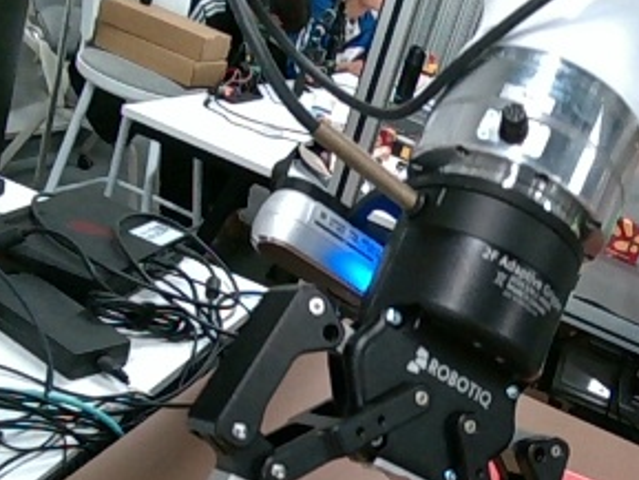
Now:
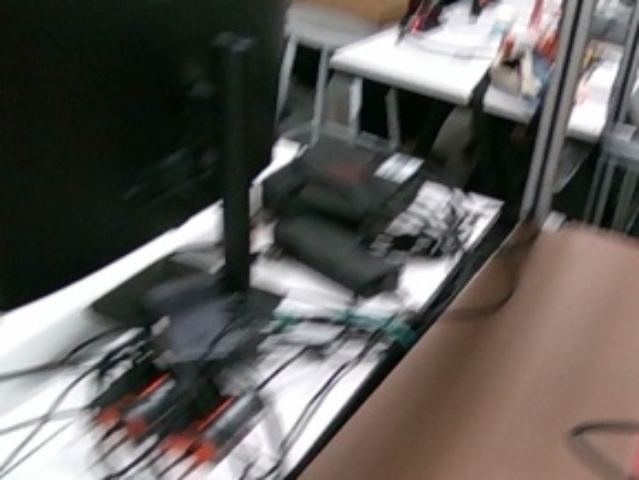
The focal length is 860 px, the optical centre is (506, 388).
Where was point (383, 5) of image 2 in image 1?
[195, 67]
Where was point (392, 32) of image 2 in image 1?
[200, 96]
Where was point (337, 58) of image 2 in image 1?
[130, 110]
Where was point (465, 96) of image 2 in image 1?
[267, 170]
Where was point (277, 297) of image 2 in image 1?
out of view
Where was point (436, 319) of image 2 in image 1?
[159, 410]
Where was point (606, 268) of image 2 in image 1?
hidden
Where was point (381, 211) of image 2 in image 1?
[118, 278]
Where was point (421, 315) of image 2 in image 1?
[141, 403]
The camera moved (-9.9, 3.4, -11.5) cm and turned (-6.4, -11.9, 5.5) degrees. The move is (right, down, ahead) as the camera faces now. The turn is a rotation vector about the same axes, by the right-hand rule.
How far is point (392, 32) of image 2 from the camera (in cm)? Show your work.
Match in image 1: (200, 96)
Lens distortion: small
Corrected for the turn = (200, 96) rotated by (6.4, 11.9, -5.5) degrees = (351, 26)
Shift in x = 351 − 392 = -41 px
Pixels from centre = 351 − 506 = -155 px
Depth = (focal length × move right − pixels from centre × move ahead) ÷ shift = (860 × (-9.9) − (-155) × (-11.5)) ÷ (-41) = (-8514 − 1782.5) ÷ (-41) = -10296.5 ÷ (-41) = 251.1 cm
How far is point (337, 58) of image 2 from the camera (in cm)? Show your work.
Match in image 1: (130, 110)
Lens distortion: small
Corrected for the turn = (130, 110) rotated by (6.4, 11.9, -5.5) degrees = (289, 52)
Shift in x = 289 − 337 = -48 px
Pixels from centre = 289 − 506 = -217 px
Depth = (focal length × move right − pixels from centre × move ahead) ÷ shift = (860 × (-9.9) − (-217) × (-11.5)) ÷ (-48) = (-8514 − 2495.5) ÷ (-48) = -11009.5 ÷ (-48) = 229.4 cm
